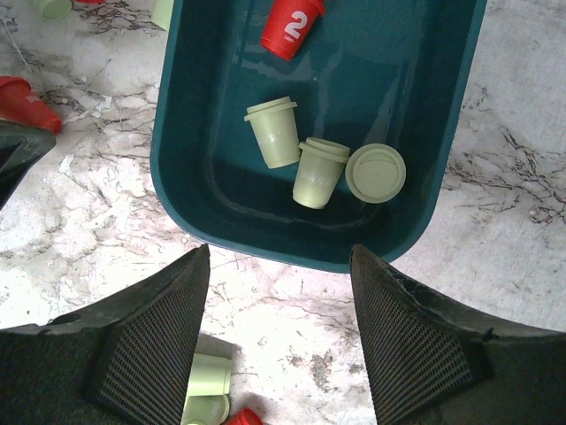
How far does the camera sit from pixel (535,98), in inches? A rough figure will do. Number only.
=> 9
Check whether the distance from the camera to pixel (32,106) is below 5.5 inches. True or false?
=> False
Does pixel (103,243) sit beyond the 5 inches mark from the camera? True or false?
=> True
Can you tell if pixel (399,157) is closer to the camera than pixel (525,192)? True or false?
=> True
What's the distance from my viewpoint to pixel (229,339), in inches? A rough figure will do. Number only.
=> 11
